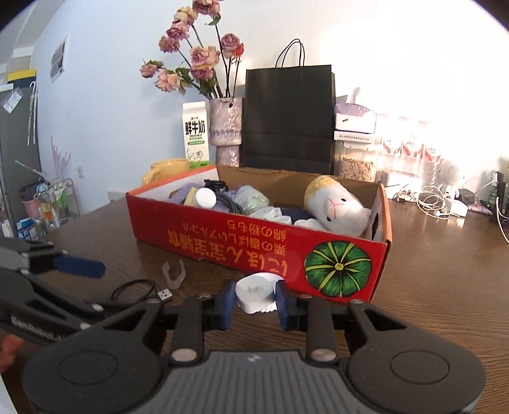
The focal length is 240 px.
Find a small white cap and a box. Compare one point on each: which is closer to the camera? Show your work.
Small white cap: pixel (205, 199), depth ≈ 29.6 cm
Box: pixel (244, 243), depth ≈ 22.6 cm
Depths: 22.6 < 29.6
Answer: box
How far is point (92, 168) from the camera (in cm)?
120.7
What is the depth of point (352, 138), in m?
0.484
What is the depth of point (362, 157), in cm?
52.6
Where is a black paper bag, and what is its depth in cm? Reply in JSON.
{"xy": [289, 104], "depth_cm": 55.7}
